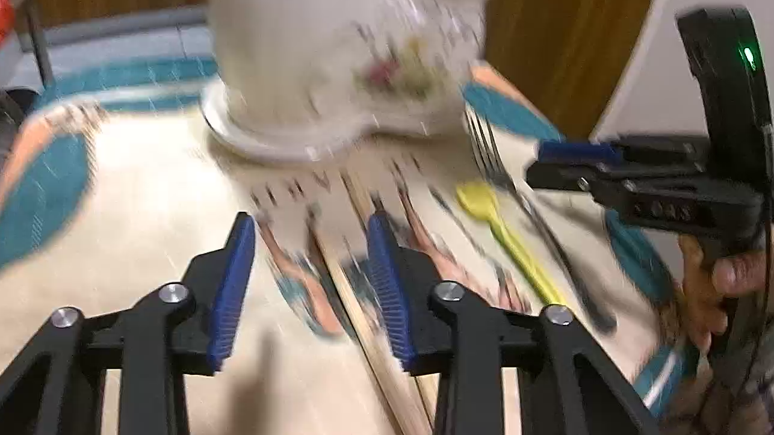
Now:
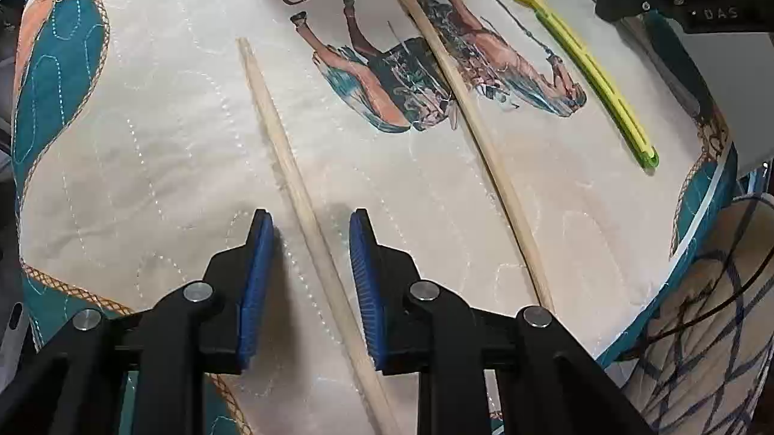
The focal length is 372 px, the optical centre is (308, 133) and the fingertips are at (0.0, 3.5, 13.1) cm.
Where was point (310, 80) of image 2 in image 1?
[262, 281]
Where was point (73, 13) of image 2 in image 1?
[67, 153]
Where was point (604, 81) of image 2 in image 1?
[549, 289]
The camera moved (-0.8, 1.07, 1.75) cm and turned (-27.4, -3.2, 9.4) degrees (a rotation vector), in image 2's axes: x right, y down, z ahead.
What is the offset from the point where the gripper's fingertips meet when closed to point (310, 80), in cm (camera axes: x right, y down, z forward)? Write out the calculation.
Match in image 1: (262, 281)
Lens distortion: too large to triangulate
Depth ≈ 15.5 cm
Right of the camera = (x - centre x) * depth / focal length = (310 - 308) * 15.5 / 372 = 0.1 cm
Down from the camera = (y - centre y) * depth / focal length = (80 - 133) * 15.5 / 372 = -2.2 cm
From the fingertips = (right, down, depth) - fingertips = (0.1, -2.2, 15.5) - (0.0, 3.5, 13.1) = (0.1, -5.7, 2.4) cm
Between the fingers? no
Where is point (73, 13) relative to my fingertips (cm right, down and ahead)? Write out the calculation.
Match in image 1: (67, 153)
Lens distortion: too large to triangulate
Depth ≈ 17.7 cm
Right of the camera ≈ -13.7 cm
Down from the camera ≈ -7.0 cm
From the fingertips = (right, down, depth) - fingertips = (-13.7, -7.0, 17.7) - (0.0, 3.5, 13.1) = (-13.7, -10.5, 4.6) cm
Between the fingers? no
